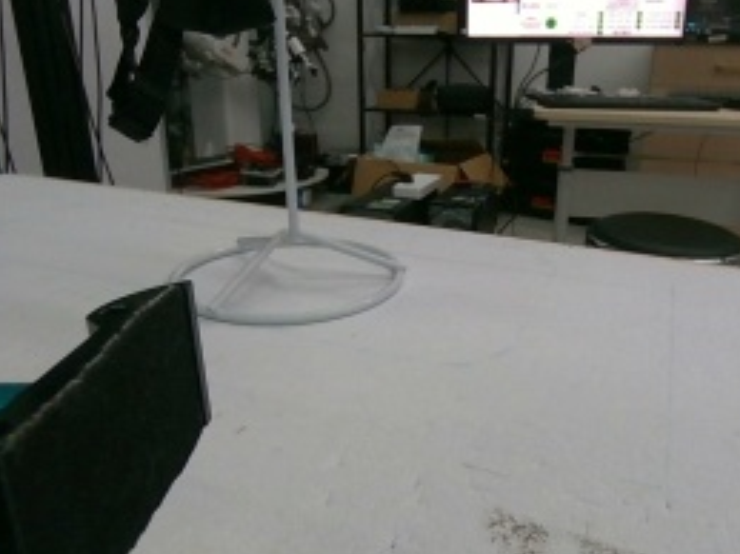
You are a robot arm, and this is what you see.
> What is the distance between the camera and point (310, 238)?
Depth: 0.438 meters.
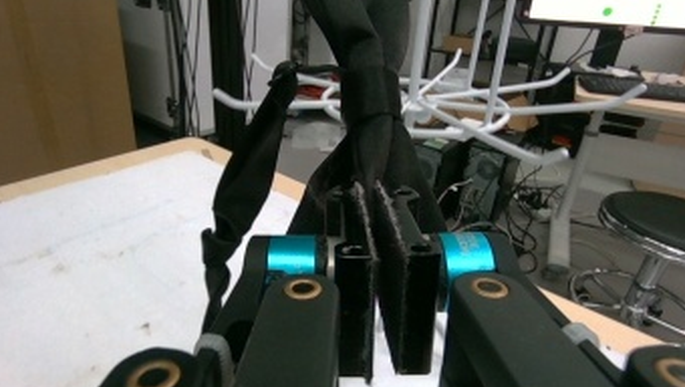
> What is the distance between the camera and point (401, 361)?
Depth: 0.088 meters.
